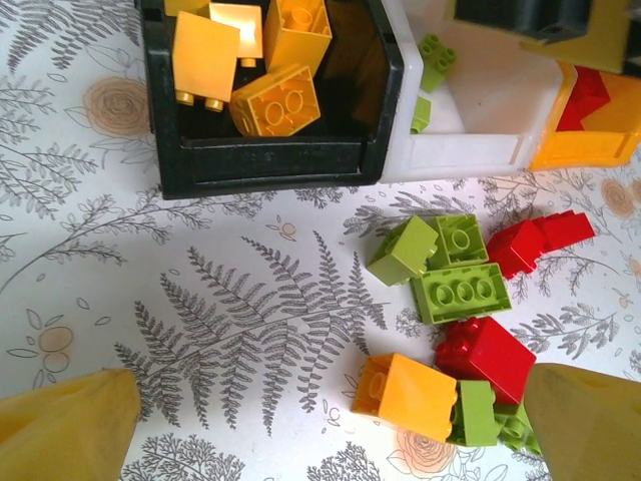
What left/right and up/down correction puts the orange-yellow lego at x=413, y=396 dead ahead of the jaws? Round it. Answer in a sentence.
Answer: Shift it 0.04 m right and 0.08 m down.
Align with the green brick at x=459, y=293: left or right? Tell me briefly.
Answer: Hmm, right.
How far in front of the tool tip does the green brick at x=459, y=293 sit along the gripper's pointing direction, ignoring sideways offset? Round it. Answer in a sentence.
Answer: It's 0.14 m.
In which direction and by how much should the end effector translate sideways to align with the small green lego at x=408, y=246? Round it. Tell me briefly.
Answer: Best guess: 0.04 m right.
